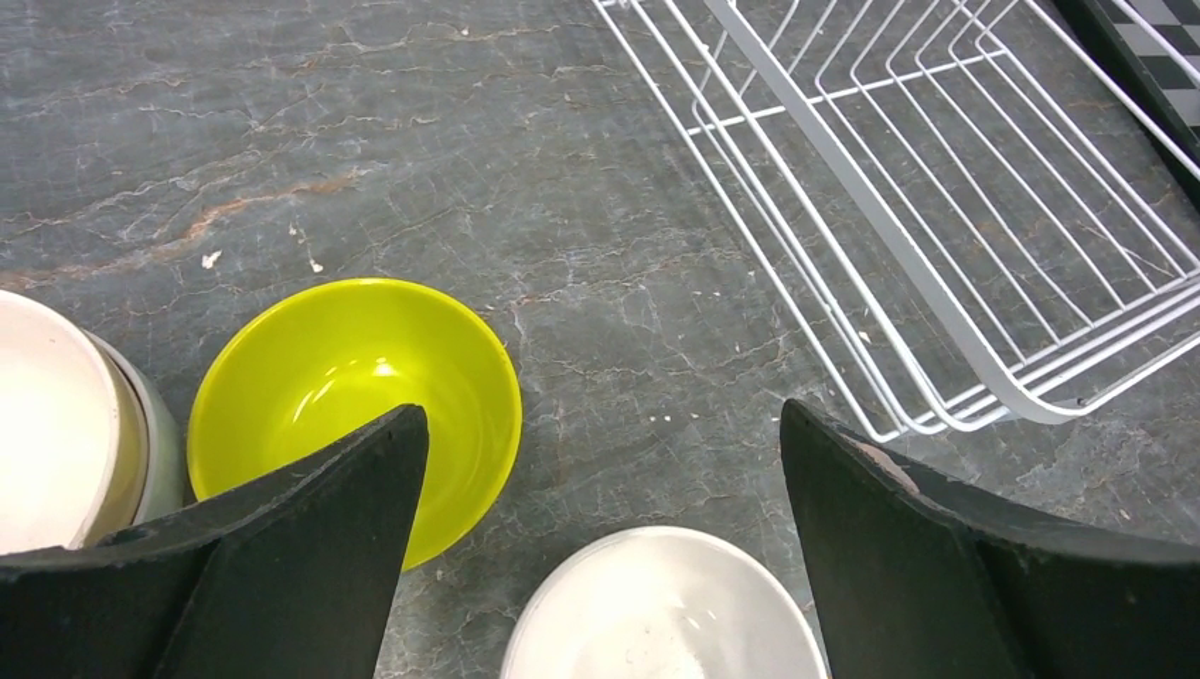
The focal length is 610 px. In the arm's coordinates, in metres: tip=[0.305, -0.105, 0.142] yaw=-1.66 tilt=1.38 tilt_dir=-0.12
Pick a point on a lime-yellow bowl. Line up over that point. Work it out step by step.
Lime-yellow bowl: pixel (368, 345)
Going straight down, the gripper lands at: (556, 526)
Offset right in the picture ≈ -0.084 m
Offset up in the picture ≈ 0.068 m
Picture right, in the arm's axes = (cos(yaw), sin(yaw)) = (cos(-1.66), sin(-1.66)) = (-0.089, -0.996)
Picture up, in the arm's axes = (-sin(yaw), cos(yaw)) = (0.996, -0.089)
Move = offset right × picture right + offset up × picture up = -0.084 × (-0.089, -0.996) + 0.068 × (0.996, -0.089) = (0.075, 0.078) m
Goal = tip + move = (0.305, -0.105) + (0.075, 0.078) = (0.380, -0.027) m
Distance to move = √(0.075² + 0.078²) = 0.108 m
Lined up to begin with (within 0.02 m)? 0.108 ≥ 0.02, so no
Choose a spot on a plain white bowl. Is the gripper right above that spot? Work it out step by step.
Plain white bowl: pixel (164, 453)
Going straight down, the gripper lands at: (556, 526)
Offset right in the picture ≈ -0.131 m
Offset up in the picture ≈ 0.007 m
Picture right, in the arm's axes = (cos(yaw), sin(yaw)) = (cos(-1.66), sin(-1.66)) = (-0.089, -0.996)
Picture up, in the arm's axes = (-sin(yaw), cos(yaw)) = (0.996, -0.089)
Move = offset right × picture right + offset up × picture up = -0.131 × (-0.089, -0.996) + 0.007 × (0.996, -0.089) = (0.019, 0.130) m
Goal = tip + move = (0.305, -0.105) + (0.019, 0.130) = (0.324, 0.025) m
Distance to move = √(0.019² + 0.130²) = 0.131 m
Lined up (within 0.02 m)? 0.131 ≥ 0.02, so no
